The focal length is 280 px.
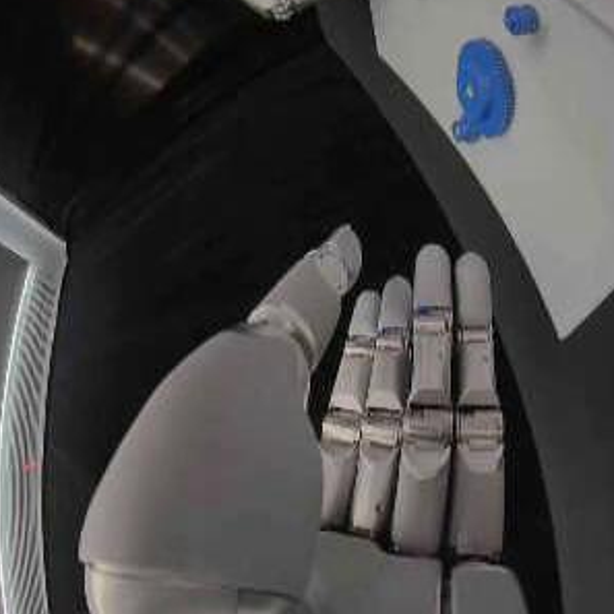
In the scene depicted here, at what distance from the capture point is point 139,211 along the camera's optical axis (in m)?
1.261

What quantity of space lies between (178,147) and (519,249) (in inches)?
60.98

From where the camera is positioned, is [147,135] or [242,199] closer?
[242,199]

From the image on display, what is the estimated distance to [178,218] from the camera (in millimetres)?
1124

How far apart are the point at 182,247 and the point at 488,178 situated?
1064 mm

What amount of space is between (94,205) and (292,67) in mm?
1362

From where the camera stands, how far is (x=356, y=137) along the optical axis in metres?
0.962

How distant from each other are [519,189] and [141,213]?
1.490 m

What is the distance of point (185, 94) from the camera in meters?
1.287

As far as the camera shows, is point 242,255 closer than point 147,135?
Yes

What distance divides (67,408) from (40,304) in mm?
583

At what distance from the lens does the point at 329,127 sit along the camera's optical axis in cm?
102.3

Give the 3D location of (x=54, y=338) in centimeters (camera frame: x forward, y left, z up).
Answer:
(119.3, 143.6, -7.9)

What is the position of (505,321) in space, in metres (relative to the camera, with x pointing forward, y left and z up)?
(0.273, -0.225, -0.005)

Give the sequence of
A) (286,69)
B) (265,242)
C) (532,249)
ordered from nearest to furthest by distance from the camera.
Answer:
(532,249) → (265,242) → (286,69)

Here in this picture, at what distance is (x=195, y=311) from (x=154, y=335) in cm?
20.4

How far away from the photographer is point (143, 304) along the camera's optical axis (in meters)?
1.026

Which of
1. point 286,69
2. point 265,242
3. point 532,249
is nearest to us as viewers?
point 532,249

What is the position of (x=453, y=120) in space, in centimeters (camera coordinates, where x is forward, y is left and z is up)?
(24.0, -14.4, 15.2)

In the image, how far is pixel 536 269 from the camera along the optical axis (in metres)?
0.185

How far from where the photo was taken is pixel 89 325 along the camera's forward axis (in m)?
1.126

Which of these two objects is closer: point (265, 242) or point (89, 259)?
point (265, 242)

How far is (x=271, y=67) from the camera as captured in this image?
1313 millimetres
